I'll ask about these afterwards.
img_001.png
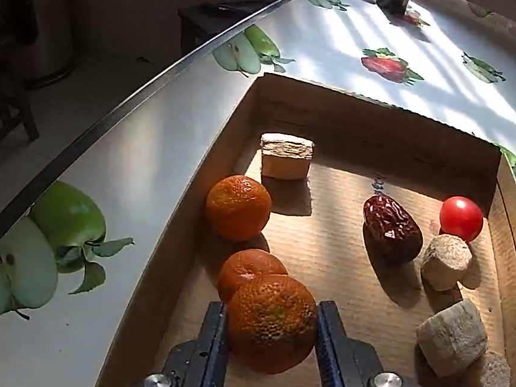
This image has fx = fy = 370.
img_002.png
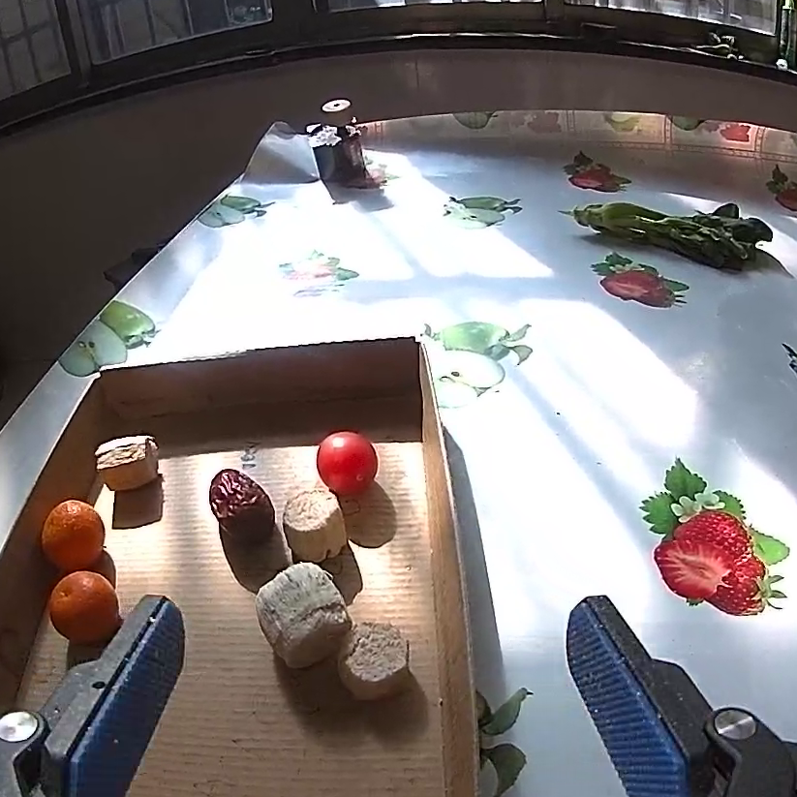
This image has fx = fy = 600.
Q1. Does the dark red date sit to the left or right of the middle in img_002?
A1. Left.

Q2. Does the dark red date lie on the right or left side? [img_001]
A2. Right.

